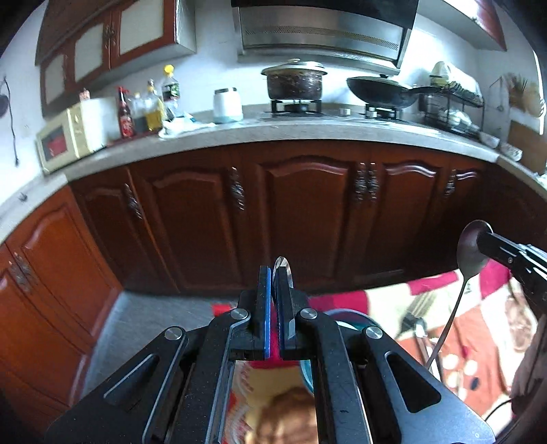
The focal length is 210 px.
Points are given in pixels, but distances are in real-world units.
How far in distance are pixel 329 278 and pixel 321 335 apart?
90.2 cm

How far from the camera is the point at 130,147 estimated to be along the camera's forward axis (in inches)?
22.64

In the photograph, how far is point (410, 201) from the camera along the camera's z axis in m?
0.68

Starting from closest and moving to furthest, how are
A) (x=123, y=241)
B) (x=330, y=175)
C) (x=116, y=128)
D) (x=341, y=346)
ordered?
(x=341, y=346) → (x=330, y=175) → (x=123, y=241) → (x=116, y=128)

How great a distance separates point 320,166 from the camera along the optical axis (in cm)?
61.8

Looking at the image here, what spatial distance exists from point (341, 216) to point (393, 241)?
30.1 centimetres

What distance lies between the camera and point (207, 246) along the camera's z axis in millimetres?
791

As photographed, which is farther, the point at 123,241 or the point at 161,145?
the point at 123,241

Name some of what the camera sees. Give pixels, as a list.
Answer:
- dark spoon [470, 249]

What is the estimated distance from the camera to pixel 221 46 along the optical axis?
0.80m

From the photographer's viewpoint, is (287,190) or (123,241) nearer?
(287,190)

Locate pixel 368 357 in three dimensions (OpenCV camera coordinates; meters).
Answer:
(0.034, 0.046, 0.055)

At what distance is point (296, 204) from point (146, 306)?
38.50 inches

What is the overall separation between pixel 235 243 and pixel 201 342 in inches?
28.52

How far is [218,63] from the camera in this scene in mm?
853

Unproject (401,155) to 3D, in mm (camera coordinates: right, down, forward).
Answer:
(440, -228, 584)

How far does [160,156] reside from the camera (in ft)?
1.90

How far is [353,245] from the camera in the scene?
79.9cm
